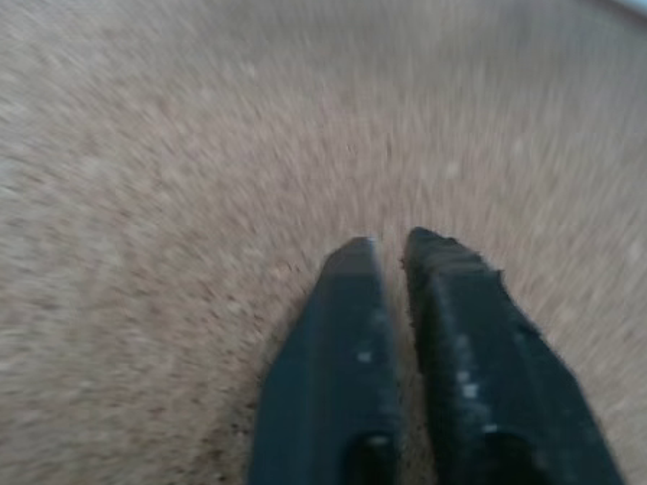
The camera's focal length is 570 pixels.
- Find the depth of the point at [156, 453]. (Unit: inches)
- approx. 3.4 inches
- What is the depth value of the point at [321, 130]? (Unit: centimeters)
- approx. 14.3 centimeters
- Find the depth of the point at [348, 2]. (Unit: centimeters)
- approx. 19.1 centimeters
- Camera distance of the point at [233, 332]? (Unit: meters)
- approx. 0.102 meters
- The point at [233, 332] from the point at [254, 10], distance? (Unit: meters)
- approx. 0.114 meters
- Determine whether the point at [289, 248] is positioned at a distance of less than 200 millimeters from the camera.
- yep
